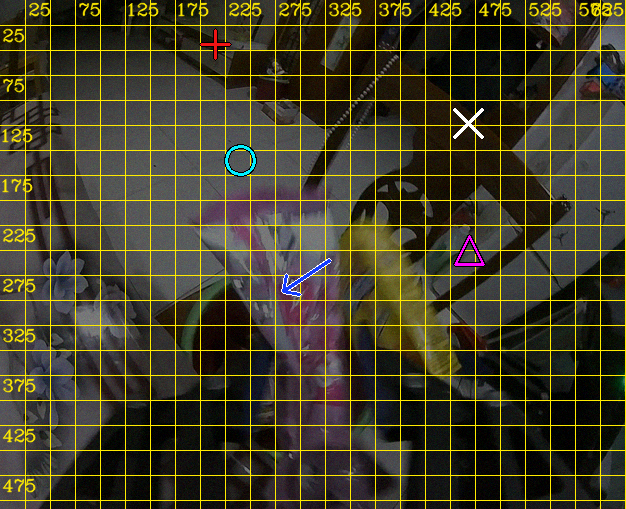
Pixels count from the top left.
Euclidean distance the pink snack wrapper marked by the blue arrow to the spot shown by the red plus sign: 9.0 feet.
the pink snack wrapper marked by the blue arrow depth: 0.4 feet.
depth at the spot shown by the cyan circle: 5.0 feet.
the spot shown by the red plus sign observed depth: 6.1 feet.
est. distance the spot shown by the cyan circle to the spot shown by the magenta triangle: 4.5 feet.
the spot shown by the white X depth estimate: 1.2 feet.
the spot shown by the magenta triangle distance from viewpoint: 4.3 feet.
